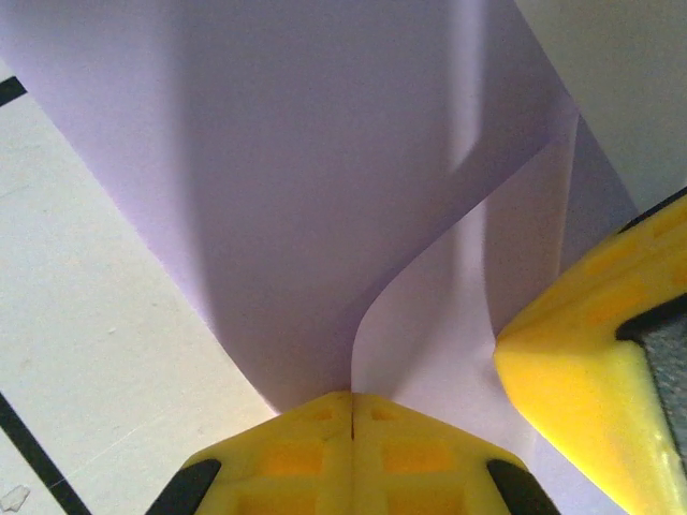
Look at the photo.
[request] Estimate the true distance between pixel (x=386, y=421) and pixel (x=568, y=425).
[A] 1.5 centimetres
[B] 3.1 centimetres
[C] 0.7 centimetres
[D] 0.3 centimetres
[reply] B
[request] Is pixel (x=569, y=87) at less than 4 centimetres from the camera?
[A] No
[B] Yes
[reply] A
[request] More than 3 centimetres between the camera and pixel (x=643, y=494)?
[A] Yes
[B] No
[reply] A
